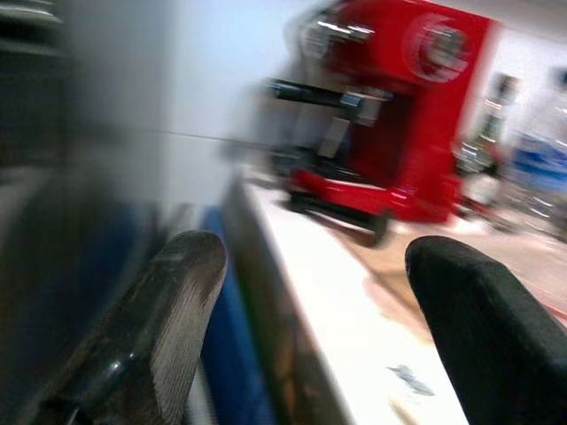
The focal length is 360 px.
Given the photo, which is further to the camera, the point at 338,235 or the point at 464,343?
the point at 338,235

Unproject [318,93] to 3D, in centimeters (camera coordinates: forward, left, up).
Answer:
(52.5, -4.7, 17.7)

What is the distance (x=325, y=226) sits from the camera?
1.492ft

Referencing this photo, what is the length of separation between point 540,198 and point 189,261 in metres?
0.417

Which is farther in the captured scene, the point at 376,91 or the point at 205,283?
the point at 376,91

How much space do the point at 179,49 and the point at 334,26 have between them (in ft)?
0.824

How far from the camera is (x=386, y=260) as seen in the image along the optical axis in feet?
1.236

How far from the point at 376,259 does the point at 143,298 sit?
33.7 centimetres

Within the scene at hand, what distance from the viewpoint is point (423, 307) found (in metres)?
0.094

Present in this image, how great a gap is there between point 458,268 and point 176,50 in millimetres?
600

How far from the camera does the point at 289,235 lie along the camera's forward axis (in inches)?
16.02

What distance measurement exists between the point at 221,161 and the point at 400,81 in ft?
1.095

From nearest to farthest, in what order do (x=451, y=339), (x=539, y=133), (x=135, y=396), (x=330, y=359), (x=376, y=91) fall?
(x=135, y=396)
(x=451, y=339)
(x=330, y=359)
(x=539, y=133)
(x=376, y=91)

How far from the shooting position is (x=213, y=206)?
0.676 m

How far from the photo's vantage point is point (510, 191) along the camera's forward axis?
15.46 inches

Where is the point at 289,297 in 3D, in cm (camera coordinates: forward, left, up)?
(30.1, -0.3, -7.0)

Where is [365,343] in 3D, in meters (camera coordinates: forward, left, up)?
(0.246, -0.054, -0.089)

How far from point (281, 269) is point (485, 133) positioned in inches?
20.80

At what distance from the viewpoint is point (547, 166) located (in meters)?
0.363

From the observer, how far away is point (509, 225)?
0.397 m

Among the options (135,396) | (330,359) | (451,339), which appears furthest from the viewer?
(330,359)

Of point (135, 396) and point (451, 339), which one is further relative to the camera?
point (451, 339)

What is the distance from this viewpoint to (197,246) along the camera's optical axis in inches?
3.40
